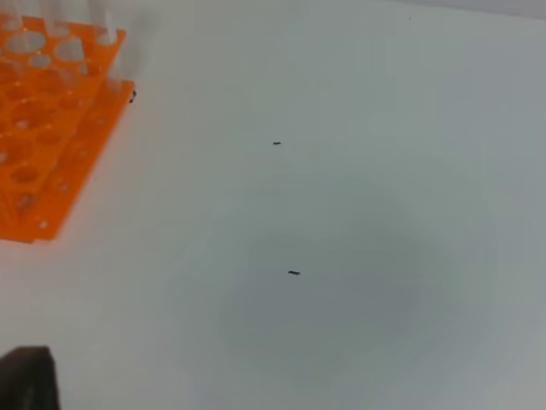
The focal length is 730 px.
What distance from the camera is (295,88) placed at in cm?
60.5

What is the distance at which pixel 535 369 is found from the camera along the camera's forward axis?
0.43m

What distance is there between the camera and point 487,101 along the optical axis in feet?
1.97

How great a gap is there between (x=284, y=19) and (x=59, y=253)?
31.3cm

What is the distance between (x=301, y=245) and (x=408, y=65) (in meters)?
0.23

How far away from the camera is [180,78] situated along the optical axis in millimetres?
610

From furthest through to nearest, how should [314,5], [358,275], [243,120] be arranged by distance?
[314,5] → [243,120] → [358,275]

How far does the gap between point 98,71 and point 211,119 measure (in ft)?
0.30

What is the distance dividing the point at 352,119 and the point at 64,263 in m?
0.25

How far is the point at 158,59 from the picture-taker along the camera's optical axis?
625mm

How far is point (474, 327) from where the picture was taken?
45.0 cm

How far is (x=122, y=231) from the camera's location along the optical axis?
0.50 m

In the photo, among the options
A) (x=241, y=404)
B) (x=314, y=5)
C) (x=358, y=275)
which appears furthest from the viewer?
(x=314, y=5)

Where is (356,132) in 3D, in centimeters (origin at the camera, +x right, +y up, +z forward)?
(6.5, 5.7, 56.9)

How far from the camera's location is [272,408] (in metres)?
0.41

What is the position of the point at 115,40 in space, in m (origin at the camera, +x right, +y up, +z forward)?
(-0.116, 0.122, 0.552)

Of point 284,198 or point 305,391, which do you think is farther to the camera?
point 284,198

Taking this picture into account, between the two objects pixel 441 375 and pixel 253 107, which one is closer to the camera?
pixel 441 375

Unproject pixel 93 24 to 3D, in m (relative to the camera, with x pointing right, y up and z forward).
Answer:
(-0.127, 0.128, 0.531)

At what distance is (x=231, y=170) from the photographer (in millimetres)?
539

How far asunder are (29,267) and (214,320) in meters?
0.13

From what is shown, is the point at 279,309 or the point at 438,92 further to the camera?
the point at 438,92

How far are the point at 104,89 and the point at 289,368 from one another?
0.27 meters
